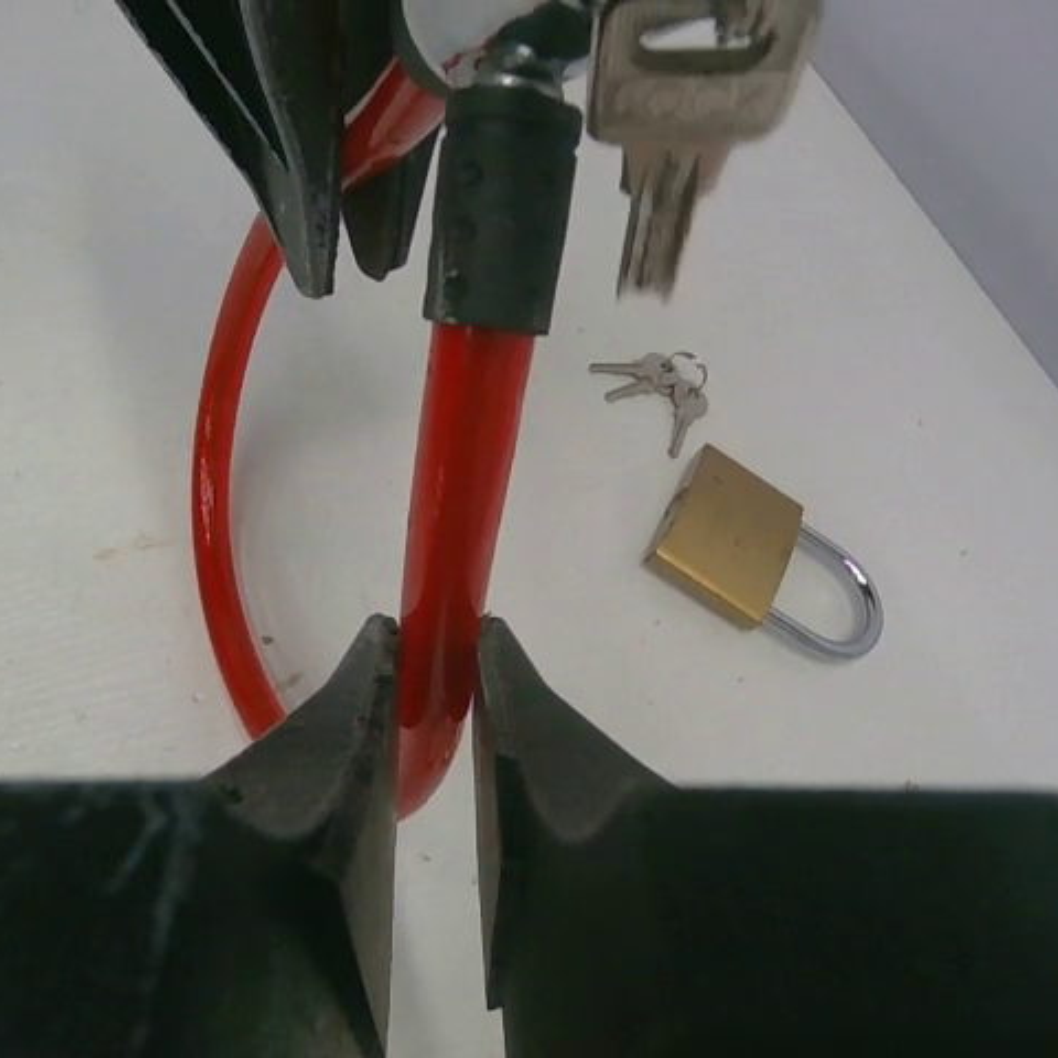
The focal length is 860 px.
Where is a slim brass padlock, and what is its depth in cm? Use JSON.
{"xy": [732, 530], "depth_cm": 34.1}
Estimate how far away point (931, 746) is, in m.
0.339
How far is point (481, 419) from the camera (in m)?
0.110
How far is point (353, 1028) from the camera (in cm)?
8.0
